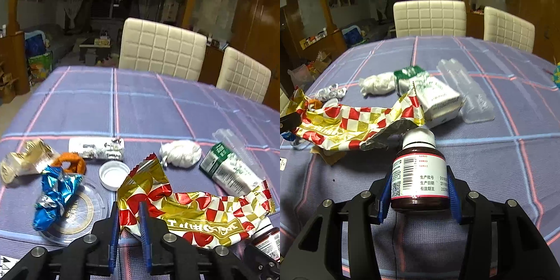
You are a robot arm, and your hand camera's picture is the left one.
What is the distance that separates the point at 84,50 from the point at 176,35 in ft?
9.048

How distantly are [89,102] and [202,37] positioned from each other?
66.7 centimetres

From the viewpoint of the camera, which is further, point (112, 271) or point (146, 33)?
point (146, 33)

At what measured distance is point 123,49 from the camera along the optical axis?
66.7 centimetres

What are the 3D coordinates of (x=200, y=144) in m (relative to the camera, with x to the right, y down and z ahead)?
(0.113, 0.006, 0.306)

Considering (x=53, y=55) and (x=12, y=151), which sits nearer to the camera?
(x=12, y=151)

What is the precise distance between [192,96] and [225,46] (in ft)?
6.678

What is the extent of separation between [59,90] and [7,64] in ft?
6.573

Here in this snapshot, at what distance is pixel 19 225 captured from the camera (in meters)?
0.134

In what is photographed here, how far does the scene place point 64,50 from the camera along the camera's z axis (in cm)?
321.1

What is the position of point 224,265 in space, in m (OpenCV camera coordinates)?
(0.037, 0.050, 0.049)

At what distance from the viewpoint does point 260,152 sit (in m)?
0.343

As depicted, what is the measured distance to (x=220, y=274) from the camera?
0.045 meters

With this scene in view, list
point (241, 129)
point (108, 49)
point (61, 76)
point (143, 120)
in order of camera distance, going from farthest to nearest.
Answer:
point (108, 49) > point (61, 76) > point (241, 129) > point (143, 120)

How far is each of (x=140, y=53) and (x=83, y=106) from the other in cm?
49.6

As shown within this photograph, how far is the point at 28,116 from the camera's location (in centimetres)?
28.2

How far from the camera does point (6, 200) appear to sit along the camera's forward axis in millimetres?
151

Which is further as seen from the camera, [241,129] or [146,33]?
[146,33]

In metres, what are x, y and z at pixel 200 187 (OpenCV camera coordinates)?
(0.089, 0.066, 0.227)

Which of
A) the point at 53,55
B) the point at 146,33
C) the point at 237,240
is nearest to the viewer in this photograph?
the point at 237,240

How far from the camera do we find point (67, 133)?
0.261 m

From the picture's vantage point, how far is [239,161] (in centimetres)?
23.6

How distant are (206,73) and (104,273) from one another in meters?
2.227
